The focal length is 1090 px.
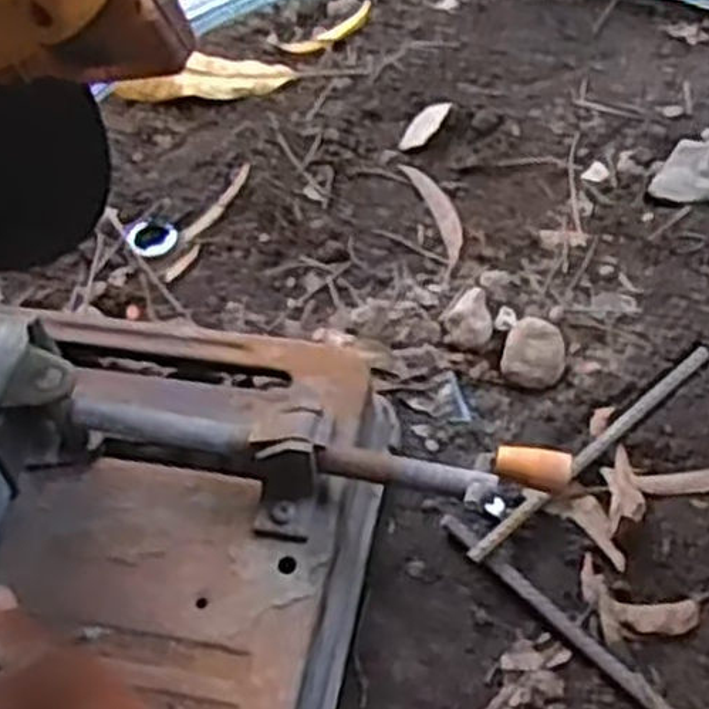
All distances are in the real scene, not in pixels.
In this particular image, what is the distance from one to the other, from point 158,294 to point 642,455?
34.6 cm

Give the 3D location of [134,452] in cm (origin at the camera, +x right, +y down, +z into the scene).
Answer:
(-12.3, 5.5, 62.0)

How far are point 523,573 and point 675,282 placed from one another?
22.9cm

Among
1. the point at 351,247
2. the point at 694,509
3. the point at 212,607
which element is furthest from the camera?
the point at 351,247

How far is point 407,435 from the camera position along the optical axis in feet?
2.278

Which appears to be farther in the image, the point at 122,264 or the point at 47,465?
the point at 122,264

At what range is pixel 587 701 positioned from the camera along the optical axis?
60.1cm

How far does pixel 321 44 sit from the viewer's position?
0.863 m

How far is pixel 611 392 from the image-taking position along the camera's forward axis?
2.258 ft

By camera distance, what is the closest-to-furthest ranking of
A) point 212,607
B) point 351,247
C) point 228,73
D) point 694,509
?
point 212,607 < point 694,509 < point 351,247 < point 228,73

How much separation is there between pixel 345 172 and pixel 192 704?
408 millimetres

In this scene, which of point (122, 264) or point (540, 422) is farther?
point (122, 264)

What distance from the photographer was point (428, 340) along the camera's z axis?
0.725 m

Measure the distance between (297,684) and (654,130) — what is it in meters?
0.478

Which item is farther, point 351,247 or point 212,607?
point 351,247

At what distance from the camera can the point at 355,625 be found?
2.049 ft

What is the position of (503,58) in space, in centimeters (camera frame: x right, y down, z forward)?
(11.5, -22.8, 84.1)

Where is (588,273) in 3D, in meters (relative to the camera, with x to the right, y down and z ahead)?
(0.158, -0.055, 0.733)

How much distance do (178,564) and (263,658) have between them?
0.069 meters

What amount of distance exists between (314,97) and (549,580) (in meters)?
0.414

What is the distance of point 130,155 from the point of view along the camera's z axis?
834mm

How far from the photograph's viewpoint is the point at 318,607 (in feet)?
1.848

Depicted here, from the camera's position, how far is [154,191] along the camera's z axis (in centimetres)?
82.0
